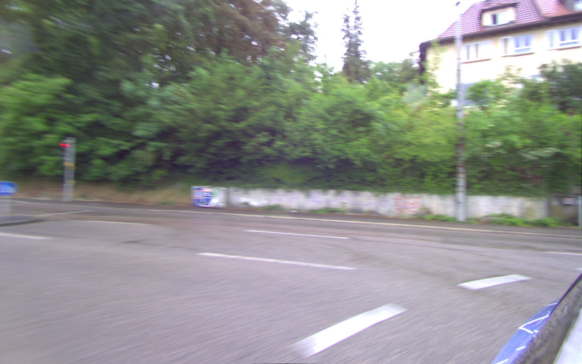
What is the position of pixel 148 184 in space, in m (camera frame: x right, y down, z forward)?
(-8.09, 0.33, 17.49)

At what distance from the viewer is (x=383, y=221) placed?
1205 centimetres

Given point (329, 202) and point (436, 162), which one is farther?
point (329, 202)

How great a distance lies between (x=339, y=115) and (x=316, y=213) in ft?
14.9

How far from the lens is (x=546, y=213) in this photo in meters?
12.2

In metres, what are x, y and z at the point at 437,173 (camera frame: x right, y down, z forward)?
(6.97, -0.22, 13.90)

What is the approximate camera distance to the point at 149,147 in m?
16.6

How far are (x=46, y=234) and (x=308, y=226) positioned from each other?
7.47 metres

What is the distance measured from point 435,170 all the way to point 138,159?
16.1m

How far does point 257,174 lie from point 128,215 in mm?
6369

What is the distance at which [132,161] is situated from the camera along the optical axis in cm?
1747

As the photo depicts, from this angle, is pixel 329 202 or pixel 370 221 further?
pixel 329 202

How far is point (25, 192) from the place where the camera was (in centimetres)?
1748

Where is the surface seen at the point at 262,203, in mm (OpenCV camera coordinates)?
(-1320, 1298, 15979)

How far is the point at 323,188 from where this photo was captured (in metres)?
15.1

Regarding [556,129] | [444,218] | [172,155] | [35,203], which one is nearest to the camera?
[556,129]

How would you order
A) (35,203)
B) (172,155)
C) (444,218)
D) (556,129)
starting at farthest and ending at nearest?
(172,155) → (35,203) → (444,218) → (556,129)

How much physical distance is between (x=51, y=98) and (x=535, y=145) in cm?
2287

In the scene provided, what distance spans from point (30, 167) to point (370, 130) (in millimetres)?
20162

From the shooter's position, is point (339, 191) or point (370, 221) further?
point (339, 191)

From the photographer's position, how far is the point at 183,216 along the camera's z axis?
12.3 metres

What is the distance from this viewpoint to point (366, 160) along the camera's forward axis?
14480 mm

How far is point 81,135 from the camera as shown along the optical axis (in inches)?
669
